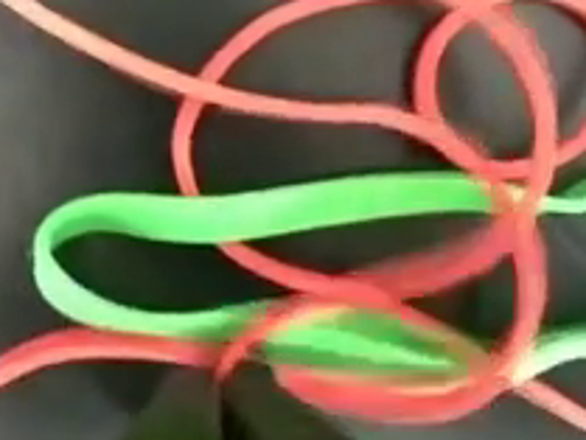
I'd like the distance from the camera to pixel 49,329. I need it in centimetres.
It's 9.2 cm away.
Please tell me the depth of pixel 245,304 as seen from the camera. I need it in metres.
Somewhere near 0.097 m.
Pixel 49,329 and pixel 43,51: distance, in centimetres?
roughly 2.9 cm
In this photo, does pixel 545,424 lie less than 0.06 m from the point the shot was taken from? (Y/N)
N.
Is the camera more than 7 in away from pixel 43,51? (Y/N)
N.
